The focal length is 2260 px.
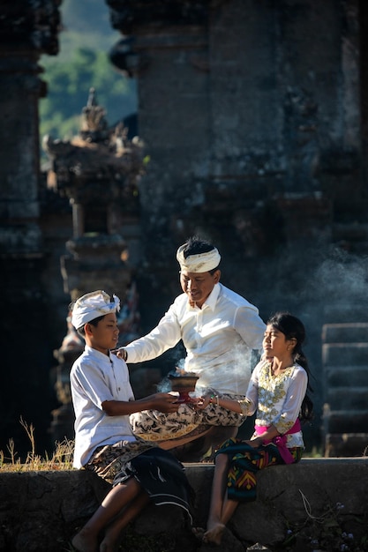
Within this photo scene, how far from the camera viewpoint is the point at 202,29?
108ft

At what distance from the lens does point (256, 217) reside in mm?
30664

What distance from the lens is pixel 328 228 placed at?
29504 mm

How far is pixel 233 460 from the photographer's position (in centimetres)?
1275

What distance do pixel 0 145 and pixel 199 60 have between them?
3262 millimetres

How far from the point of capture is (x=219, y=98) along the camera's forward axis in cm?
3292

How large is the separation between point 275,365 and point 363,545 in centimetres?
126

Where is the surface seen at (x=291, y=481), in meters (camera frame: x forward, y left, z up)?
(13.14, -0.63, -1.19)

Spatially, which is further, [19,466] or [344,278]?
[344,278]

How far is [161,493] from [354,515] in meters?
1.48

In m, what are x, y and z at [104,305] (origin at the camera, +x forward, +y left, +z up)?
(13.17, 0.46, -0.17)

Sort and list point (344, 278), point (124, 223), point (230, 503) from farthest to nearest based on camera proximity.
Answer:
point (124, 223) > point (344, 278) > point (230, 503)

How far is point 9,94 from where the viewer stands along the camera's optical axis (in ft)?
111

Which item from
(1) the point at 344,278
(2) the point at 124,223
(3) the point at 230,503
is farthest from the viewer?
(2) the point at 124,223

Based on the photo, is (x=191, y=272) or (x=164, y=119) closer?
(x=191, y=272)

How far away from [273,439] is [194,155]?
20024 millimetres

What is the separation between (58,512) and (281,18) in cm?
2005

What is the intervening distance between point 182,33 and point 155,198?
2.46 metres

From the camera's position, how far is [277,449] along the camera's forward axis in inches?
517

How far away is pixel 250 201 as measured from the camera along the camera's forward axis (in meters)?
31.7

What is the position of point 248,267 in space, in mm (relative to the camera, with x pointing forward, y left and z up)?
(30865, -881, 115)

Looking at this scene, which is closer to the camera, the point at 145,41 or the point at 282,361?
the point at 282,361

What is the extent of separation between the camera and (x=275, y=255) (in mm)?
30339
